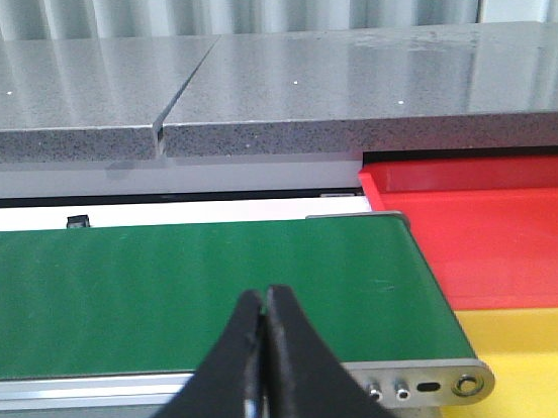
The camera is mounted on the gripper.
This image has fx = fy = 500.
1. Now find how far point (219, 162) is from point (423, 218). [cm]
22.4
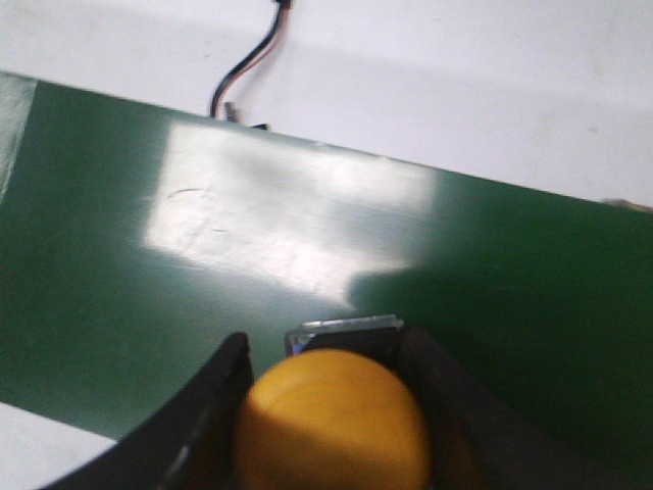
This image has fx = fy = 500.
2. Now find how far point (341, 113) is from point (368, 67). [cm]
3.2
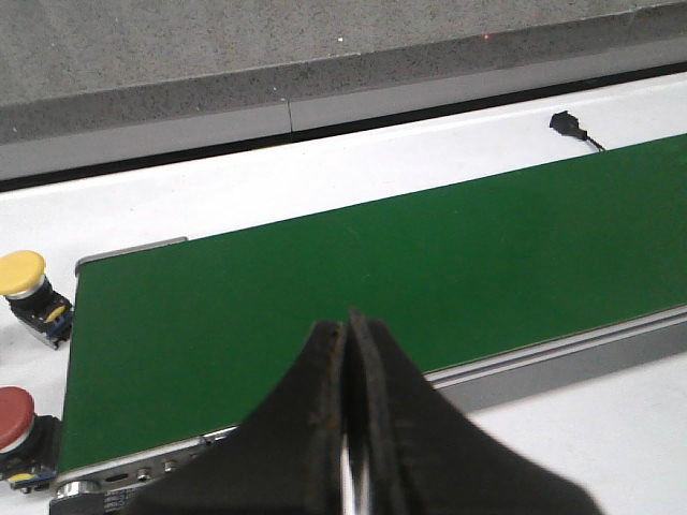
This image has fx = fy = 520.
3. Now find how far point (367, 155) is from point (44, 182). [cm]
33.2
